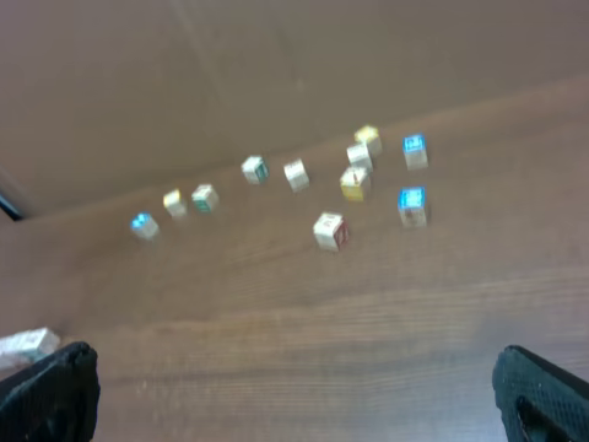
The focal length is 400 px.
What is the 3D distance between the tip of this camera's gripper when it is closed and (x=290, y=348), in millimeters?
338

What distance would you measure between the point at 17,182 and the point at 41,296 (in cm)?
44.9

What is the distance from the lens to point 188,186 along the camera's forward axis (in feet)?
2.628

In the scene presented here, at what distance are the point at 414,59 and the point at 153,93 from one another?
0.461 meters

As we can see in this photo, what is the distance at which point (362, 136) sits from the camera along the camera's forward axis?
2.045 ft

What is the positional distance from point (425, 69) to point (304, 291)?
406 mm

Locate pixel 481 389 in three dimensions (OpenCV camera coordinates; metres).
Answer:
(0.152, 0.137, 0.317)

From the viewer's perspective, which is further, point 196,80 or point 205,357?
point 196,80

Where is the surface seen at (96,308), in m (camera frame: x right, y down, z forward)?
(-0.295, 0.131, 0.600)

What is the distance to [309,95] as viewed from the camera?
681 millimetres

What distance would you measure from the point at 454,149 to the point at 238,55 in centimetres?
37.6

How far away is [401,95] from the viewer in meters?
0.655

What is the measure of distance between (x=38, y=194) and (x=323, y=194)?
0.795m

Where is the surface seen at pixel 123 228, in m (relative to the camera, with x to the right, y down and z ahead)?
(-0.325, 0.015, 0.765)

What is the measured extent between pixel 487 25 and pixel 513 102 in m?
0.121

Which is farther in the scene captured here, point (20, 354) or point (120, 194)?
point (120, 194)

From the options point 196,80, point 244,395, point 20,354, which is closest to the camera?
point 244,395

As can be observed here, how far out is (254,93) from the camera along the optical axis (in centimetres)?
69.6

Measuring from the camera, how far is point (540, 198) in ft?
1.439

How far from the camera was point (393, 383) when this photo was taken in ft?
1.144

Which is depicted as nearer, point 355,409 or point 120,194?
point 355,409

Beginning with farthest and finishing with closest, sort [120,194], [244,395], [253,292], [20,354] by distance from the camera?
[120,194] > [20,354] > [253,292] > [244,395]

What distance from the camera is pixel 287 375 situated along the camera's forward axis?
39.5cm

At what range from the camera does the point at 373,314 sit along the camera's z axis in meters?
0.409

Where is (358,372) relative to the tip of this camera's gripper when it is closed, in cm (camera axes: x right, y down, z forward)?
(5.8, 10.7, 27.4)

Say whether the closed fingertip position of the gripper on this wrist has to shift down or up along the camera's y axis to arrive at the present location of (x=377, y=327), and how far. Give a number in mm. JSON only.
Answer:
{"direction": "down", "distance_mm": 72}

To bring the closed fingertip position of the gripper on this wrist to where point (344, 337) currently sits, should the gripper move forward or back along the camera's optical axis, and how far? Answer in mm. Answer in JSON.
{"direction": "forward", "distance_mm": 308}
